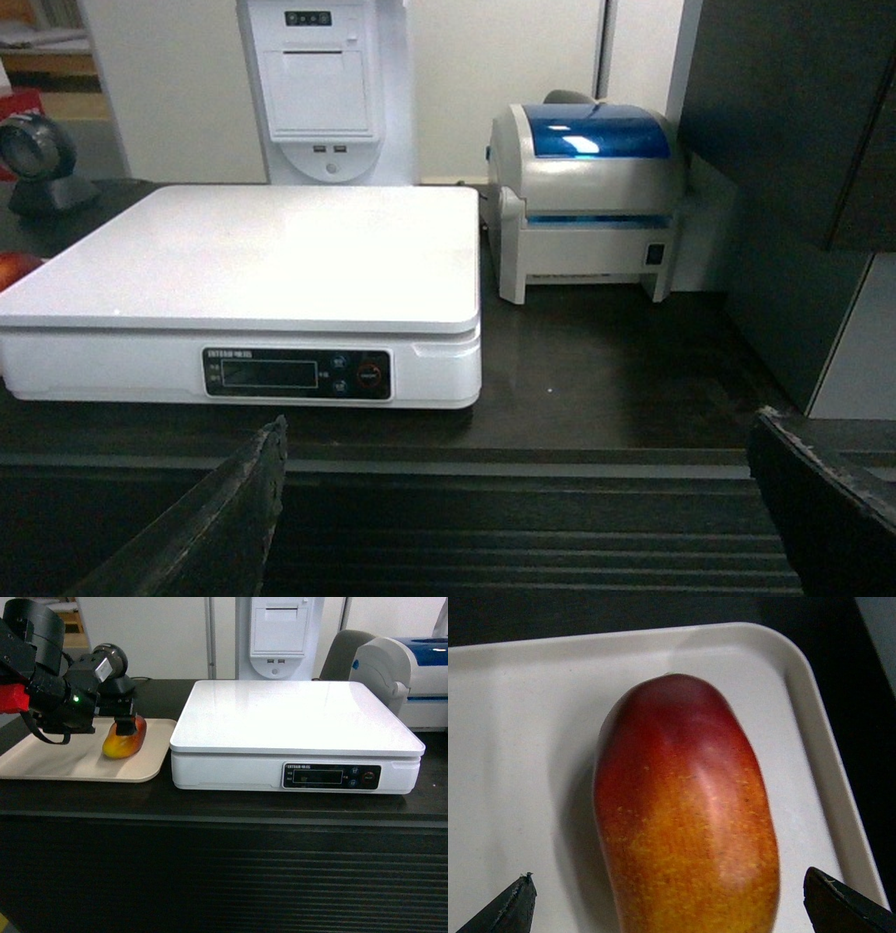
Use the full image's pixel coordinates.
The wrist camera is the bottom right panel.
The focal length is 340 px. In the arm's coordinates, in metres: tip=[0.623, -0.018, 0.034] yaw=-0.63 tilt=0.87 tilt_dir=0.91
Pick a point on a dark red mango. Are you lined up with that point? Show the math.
Dark red mango: at (688, 838)
Spot straight below the gripper: (667, 879)
Error right in the image ~ 0.005 m
Error up in the image ~ 0.010 m
Image right, in the arm's axes = (cos(yaw), sin(yaw)) = (cos(-0.63), sin(-0.63)) = (0.808, -0.589)
Image up, in the arm's axes = (-sin(yaw), cos(yaw)) = (0.589, 0.808)
Move = error right * image right + error up * image up = 0.005 * (0.808, -0.589) + 0.010 * (0.589, 0.808) = (0.010, 0.005) m
New position = tip + move = (0.623, -0.018) + (0.010, 0.005) = (0.633, -0.013) m
Distance to move = sqrt(0.010**2 + 0.005**2) = 0.011 m
Lined up (within 0.02 m)? 0.011 < 0.02, so yes
